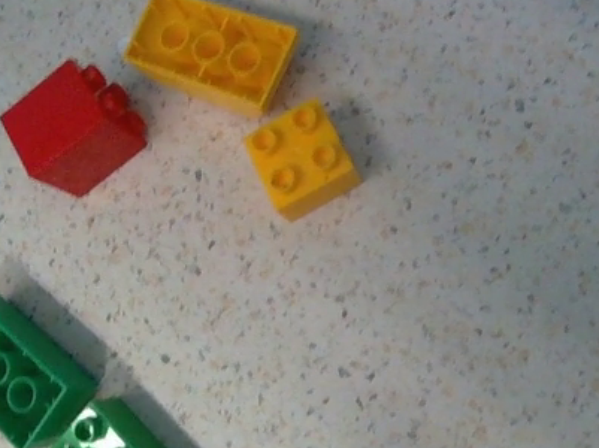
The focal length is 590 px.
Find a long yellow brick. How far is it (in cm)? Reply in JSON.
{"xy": [211, 50], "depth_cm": 22.4}
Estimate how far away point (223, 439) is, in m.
0.219
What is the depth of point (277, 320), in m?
0.220
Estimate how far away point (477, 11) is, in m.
0.215
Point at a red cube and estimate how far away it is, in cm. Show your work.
Location: (75, 126)
Opposite edges: (25, 168), (123, 90)
Apparent size = √((123 − 25)² + (168 − 90)²) = 125 px
Actual size ≈ 4.8 cm
Distance = focal length × actual size ÷ apparent size = 590 × 4.8 ÷ 125 = 22.7 cm
